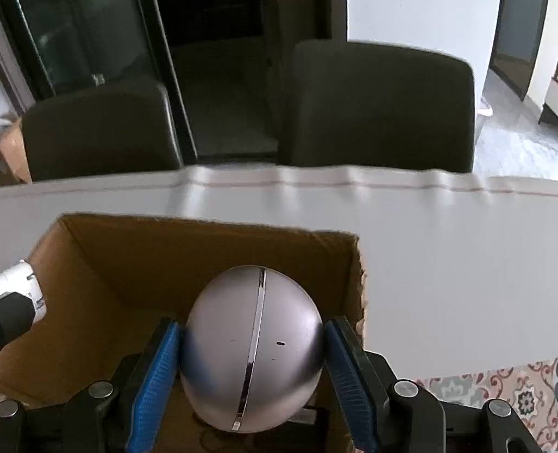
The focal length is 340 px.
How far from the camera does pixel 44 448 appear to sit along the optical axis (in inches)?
2.15

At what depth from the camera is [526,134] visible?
1813mm

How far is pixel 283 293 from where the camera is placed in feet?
0.39

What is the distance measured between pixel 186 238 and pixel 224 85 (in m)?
2.21

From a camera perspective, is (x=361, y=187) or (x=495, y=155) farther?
(x=495, y=155)

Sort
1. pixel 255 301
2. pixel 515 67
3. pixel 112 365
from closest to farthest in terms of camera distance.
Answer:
1. pixel 255 301
2. pixel 112 365
3. pixel 515 67

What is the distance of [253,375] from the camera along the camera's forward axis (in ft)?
0.33

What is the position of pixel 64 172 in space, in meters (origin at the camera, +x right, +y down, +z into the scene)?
(-0.413, -0.110, 0.550)

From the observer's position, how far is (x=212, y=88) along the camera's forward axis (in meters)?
2.15

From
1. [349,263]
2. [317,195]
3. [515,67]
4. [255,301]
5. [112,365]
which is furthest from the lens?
[515,67]

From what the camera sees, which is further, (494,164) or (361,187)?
(494,164)

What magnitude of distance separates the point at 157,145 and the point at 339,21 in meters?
0.87

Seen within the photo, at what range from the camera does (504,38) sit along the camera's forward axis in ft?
7.85

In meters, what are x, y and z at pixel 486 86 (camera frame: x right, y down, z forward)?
(1.773, -1.185, 2.260)

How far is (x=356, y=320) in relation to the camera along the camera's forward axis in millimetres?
167

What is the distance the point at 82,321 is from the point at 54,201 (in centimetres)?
32.3

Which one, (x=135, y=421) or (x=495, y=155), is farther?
(x=495, y=155)

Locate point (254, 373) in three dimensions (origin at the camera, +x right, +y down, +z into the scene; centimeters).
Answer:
(-0.7, 4.7, 9.9)

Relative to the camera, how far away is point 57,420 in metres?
0.06

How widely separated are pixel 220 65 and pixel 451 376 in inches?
104.77

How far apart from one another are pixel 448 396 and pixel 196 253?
0.870ft

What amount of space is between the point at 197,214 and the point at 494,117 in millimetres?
2369

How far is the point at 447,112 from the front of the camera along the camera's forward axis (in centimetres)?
54.9
